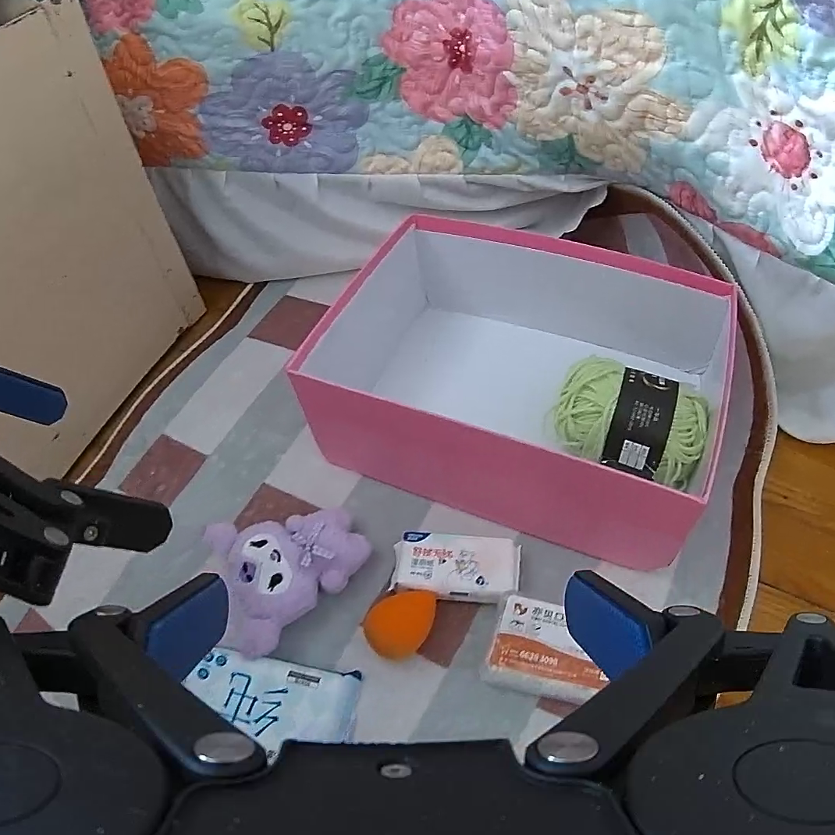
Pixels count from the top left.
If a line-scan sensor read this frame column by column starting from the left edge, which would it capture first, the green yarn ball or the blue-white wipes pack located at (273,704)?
The blue-white wipes pack.
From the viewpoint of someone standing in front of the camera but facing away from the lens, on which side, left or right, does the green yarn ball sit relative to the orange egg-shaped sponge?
Right.
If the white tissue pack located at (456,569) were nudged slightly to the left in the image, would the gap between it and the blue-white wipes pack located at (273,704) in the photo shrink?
Yes.
